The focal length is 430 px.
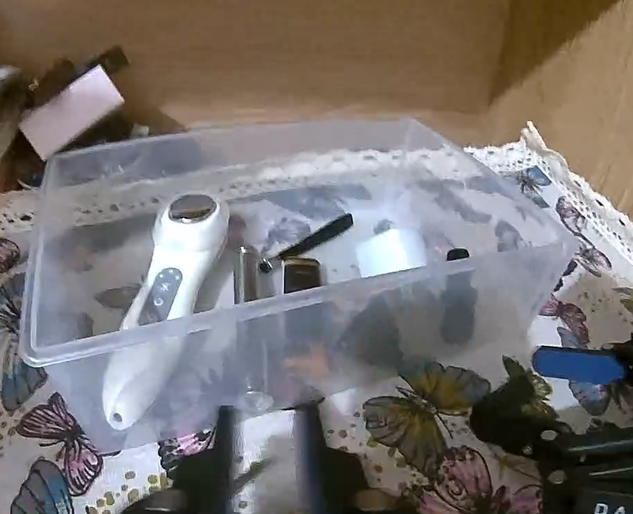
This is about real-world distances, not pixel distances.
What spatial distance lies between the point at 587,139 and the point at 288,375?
41.1 cm

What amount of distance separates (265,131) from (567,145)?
34.3cm

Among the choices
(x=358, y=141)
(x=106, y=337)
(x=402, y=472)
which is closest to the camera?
(x=106, y=337)

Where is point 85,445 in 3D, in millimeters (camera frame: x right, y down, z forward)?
(-100, 80, 151)

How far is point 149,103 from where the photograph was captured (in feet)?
1.108

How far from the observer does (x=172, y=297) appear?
0.203 metres

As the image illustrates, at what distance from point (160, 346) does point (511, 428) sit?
0.152 meters

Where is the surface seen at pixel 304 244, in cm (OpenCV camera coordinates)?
(-0.8, -0.8, 27.9)

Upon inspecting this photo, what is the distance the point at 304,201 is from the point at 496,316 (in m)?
0.177

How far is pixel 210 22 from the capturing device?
32.0 cm

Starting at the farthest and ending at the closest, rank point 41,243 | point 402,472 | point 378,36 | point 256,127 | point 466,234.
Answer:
point 378,36 → point 466,234 → point 256,127 → point 402,472 → point 41,243

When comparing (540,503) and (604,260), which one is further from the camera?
(604,260)

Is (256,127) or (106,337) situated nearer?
(106,337)

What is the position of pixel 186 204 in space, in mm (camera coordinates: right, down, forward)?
(-76, -32, 242)

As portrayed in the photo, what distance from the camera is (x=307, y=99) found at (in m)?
0.405

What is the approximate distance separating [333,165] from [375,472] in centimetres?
26.8

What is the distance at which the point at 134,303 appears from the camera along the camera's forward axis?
19.8cm

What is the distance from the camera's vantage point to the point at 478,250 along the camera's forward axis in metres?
0.274

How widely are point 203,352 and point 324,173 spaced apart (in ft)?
0.849

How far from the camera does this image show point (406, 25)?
15.56 inches

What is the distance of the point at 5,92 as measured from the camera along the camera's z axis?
0.204 m

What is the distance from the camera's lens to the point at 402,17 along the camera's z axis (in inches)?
15.25

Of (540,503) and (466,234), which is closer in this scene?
(540,503)
